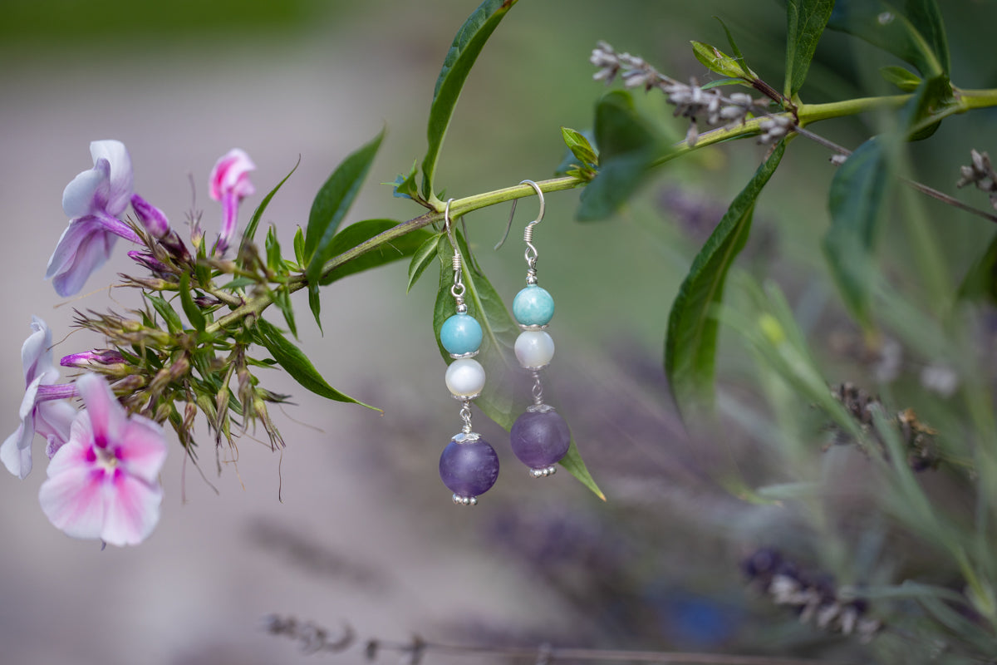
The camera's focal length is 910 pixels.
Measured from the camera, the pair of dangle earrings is 17.0 cm away.
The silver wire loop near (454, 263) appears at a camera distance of 16.8 cm.
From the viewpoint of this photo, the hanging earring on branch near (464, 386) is 17.0 cm away.
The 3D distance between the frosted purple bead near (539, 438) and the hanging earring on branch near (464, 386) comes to 1.7 cm.
